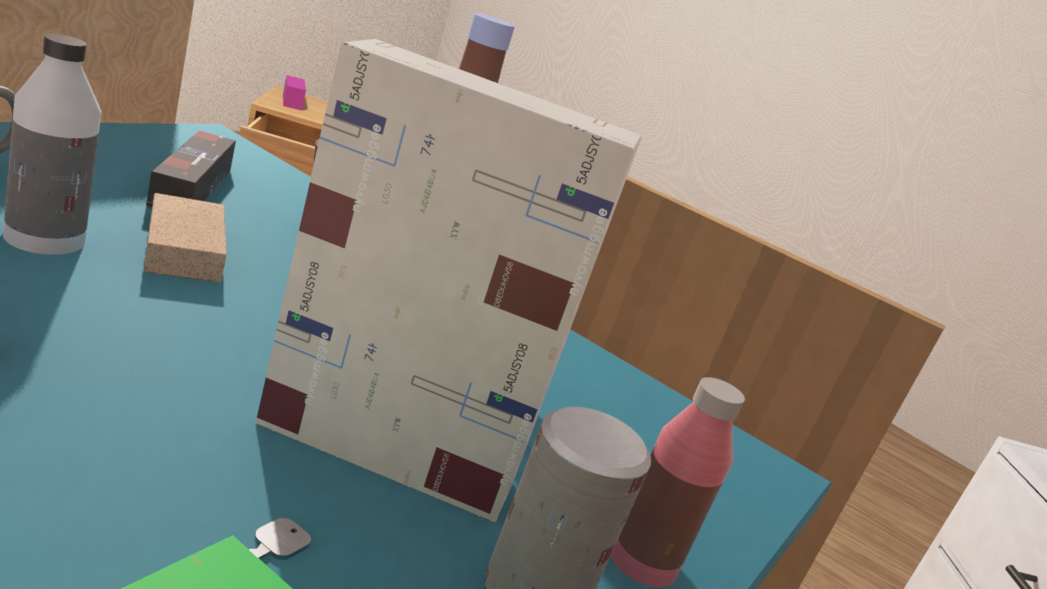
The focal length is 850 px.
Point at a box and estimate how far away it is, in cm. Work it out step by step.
Position in the image: (438, 272)
Opposite edges: (352, 463), (494, 82)
Span in pixels = √((494 - 352)² + (463 - 82)²) = 407 px
Physical span ≈ 27.6 cm
Depth = focal length · physical span / span in pixels = 850 · 27.6 / 407 = 57.6 cm
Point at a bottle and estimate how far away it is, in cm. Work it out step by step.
Position in the image: (680, 486)
Opposite edges: (633, 578), (727, 383)
Span in pixels = √((727 - 633)² + (578 - 383)²) = 216 px
Physical span ≈ 14.8 cm
Depth = focal length · physical span / span in pixels = 850 · 14.8 / 216 = 58.2 cm
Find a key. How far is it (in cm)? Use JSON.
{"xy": [280, 540], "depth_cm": 50.4}
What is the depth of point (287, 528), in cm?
51.5
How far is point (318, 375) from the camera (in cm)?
57.8
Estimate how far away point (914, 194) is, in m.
3.279
